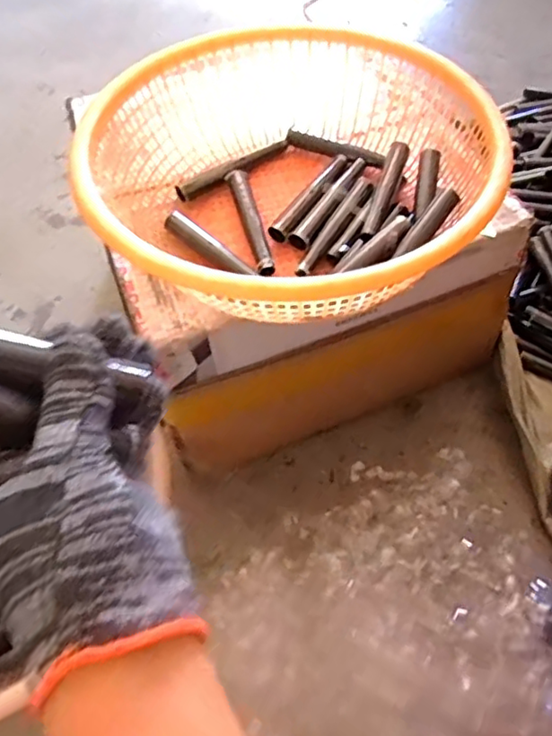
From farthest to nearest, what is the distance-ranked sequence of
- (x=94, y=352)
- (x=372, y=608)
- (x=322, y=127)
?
(x=322, y=127) > (x=372, y=608) > (x=94, y=352)

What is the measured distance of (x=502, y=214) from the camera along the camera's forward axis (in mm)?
659

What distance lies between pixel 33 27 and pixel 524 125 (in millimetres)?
1243

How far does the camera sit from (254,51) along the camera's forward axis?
690 millimetres

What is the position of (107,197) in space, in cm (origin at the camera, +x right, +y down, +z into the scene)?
(-17.8, -18.3, 65.8)

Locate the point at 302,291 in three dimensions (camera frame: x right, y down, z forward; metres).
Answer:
(0.020, -0.059, 0.464)

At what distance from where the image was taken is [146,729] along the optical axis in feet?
0.712

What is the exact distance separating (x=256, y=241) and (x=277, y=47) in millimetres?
252

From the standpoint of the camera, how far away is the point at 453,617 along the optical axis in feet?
2.179

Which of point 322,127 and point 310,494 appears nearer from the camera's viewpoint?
point 322,127

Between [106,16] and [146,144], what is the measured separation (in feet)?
3.545

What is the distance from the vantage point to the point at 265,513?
832 millimetres

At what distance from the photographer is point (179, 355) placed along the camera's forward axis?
613mm

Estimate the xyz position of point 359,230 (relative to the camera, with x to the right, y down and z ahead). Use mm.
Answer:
(85, -140, 606)

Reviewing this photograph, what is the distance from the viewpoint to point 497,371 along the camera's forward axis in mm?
845

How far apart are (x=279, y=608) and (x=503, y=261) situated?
1.476 ft

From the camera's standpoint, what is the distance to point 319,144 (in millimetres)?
716

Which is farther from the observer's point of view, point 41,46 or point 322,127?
point 41,46

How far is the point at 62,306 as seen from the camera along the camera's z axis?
3.271ft

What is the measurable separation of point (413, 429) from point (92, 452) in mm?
657

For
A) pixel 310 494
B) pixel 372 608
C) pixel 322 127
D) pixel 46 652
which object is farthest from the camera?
pixel 310 494

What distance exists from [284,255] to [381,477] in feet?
1.086
